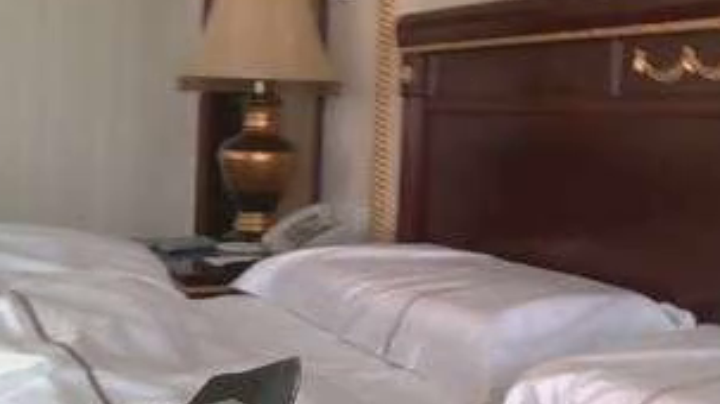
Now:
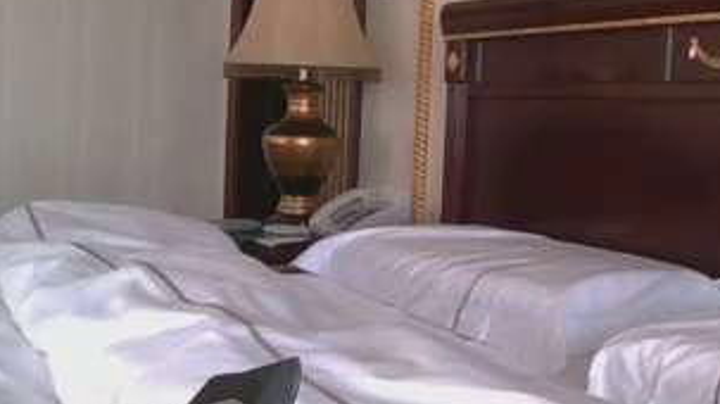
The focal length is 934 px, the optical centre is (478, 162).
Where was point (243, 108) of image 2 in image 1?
[212, 122]
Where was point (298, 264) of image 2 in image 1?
[237, 286]
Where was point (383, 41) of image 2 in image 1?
[344, 54]
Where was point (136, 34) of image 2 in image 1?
[104, 47]
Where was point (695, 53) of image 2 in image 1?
[640, 66]
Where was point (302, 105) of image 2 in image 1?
[260, 120]
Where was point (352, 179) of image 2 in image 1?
[314, 195]
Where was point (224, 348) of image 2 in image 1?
[48, 395]
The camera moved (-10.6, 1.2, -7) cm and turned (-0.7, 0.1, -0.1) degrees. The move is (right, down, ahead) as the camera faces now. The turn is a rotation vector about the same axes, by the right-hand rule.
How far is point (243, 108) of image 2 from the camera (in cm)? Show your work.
Same point in image 1: (212, 122)
Lens distortion: small
With the camera's turn undone = (212, 122) rotated by (0.7, -0.1, 0.1) degrees = (210, 110)
Disparity in x = 210 - 243 = -33 px
Pixels from centre = 210 - 478 = -268 px
Depth = (focal length * move right - pixels from centre * move ahead) / disparity = (934 * (-10.6) - (-268) * (-7)) / (-33) = (-9900.4 - 1876) / (-33) = -11776.4 / (-33) = 356.9 cm
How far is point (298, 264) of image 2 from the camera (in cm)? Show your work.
Same point in image 1: (237, 286)
Lens distortion: small
With the camera's turn undone = (237, 286) rotated by (0.7, -0.1, 0.1) degrees = (235, 274)
Disparity in x = 235 - 298 = -63 px
Pixels from centre = 235 - 478 = -243 px
Depth = (focal length * move right - pixels from centre * move ahead) / disparity = (934 * (-10.6) - (-243) * (-7)) / (-63) = (-9900.4 - 1701) / (-63) = -11601.4 / (-63) = 184.1 cm
